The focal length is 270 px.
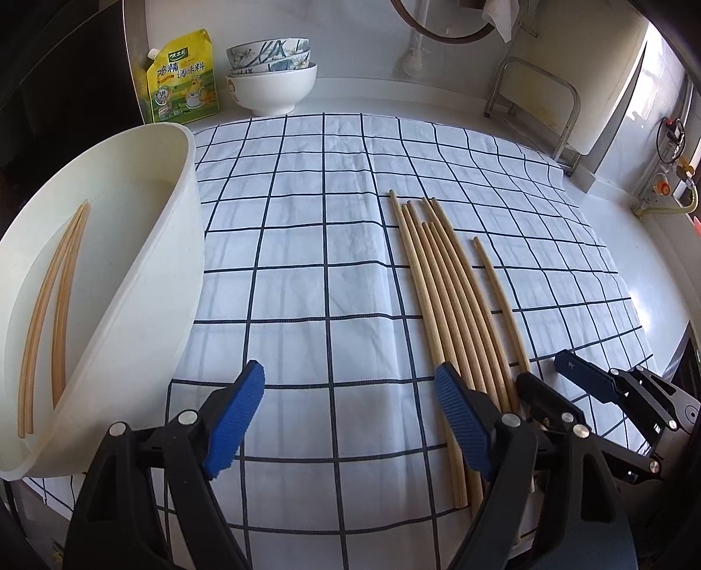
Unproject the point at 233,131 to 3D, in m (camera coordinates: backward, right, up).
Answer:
(-0.266, -0.144, 0.202)

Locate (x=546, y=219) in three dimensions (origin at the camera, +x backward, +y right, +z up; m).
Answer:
(-0.236, 0.223, 0.085)

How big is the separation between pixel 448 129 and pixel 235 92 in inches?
11.55

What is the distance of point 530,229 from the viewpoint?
22.2 cm

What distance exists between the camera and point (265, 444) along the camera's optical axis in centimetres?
11.3

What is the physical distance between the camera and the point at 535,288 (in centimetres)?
18.1

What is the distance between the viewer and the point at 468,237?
0.665ft

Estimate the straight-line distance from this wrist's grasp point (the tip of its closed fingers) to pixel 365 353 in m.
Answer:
0.015

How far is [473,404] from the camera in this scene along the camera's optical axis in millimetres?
80

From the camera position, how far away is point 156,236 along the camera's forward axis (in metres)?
0.077

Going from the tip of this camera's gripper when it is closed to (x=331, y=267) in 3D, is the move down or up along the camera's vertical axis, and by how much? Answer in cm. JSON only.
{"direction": "up", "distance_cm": 5.2}

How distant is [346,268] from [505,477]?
0.147 m

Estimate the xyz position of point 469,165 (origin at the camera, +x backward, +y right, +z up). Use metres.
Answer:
(-0.275, 0.145, 0.156)

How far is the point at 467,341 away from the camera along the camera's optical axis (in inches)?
5.87

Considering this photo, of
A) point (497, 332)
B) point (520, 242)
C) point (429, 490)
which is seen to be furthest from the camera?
point (520, 242)

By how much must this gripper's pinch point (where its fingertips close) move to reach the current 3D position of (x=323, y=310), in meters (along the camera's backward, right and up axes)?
(-0.026, -0.015, 0.025)

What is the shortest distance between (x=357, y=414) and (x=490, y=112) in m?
0.612

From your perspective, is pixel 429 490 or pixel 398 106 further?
pixel 398 106

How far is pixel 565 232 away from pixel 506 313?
17.3 centimetres

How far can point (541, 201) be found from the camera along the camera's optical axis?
25.6 centimetres

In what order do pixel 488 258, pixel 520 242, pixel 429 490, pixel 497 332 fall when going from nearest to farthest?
pixel 429 490 < pixel 497 332 < pixel 488 258 < pixel 520 242

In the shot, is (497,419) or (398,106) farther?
(398,106)

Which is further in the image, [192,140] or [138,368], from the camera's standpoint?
[192,140]

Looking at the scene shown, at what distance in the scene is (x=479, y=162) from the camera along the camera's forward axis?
284 millimetres

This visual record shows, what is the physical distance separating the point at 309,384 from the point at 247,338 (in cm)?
4.5

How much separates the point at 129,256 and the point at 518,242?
0.320 m

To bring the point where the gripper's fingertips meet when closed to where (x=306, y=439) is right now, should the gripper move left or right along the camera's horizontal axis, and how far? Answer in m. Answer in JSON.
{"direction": "left", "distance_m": 0.021}
